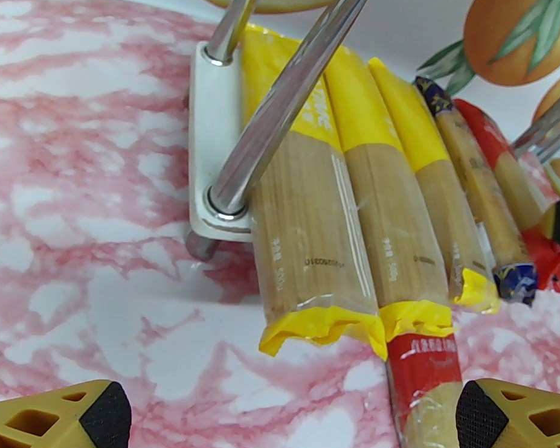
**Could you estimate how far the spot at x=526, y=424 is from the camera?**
Along the camera's viewing axis, the spot at x=526, y=424 is 0.064 m out.

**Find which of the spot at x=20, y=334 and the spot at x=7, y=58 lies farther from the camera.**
Between the spot at x=20, y=334 and the spot at x=7, y=58, the more distant from the lens is the spot at x=7, y=58.

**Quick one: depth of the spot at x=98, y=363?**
The camera sees the spot at x=98, y=363 at a depth of 0.235 m.

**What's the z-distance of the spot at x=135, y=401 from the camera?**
The spot at x=135, y=401 has a depth from the camera of 0.233 m.

